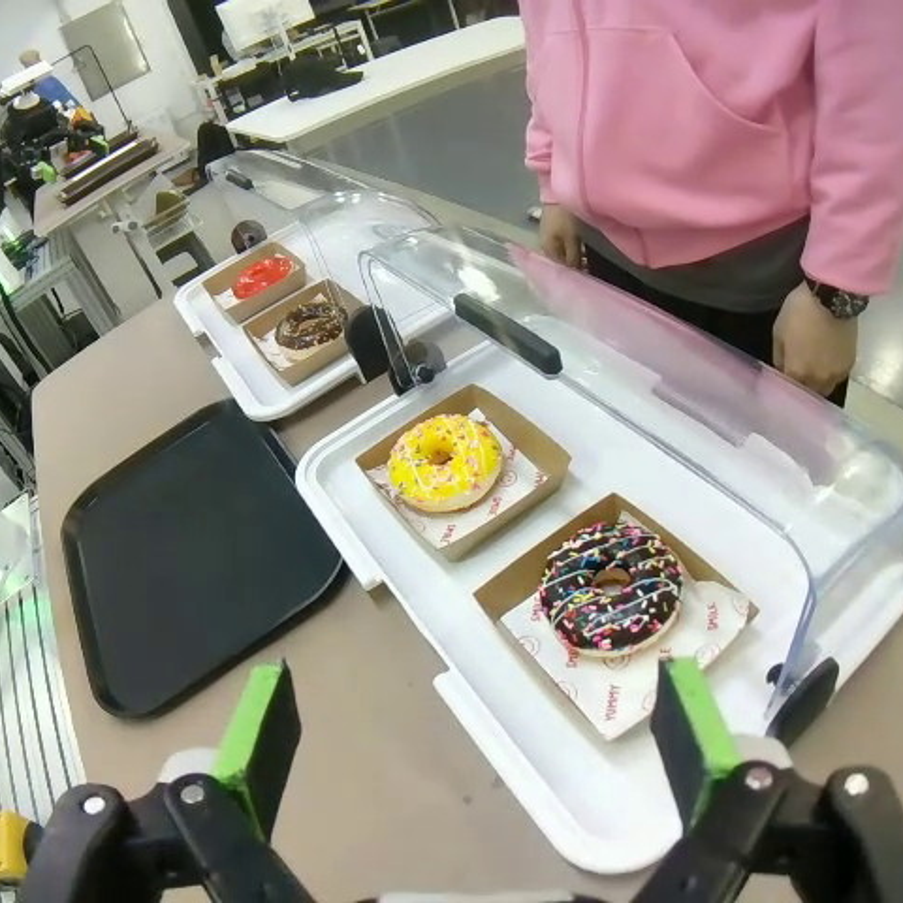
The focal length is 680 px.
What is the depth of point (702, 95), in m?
0.477
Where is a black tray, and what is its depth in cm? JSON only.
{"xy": [198, 554], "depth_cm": 60.6}
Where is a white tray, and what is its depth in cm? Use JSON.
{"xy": [595, 794], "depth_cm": 36.1}
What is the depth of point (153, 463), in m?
0.728
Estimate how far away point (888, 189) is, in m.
0.426
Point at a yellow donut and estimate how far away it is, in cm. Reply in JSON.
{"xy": [444, 461], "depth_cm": 56.2}
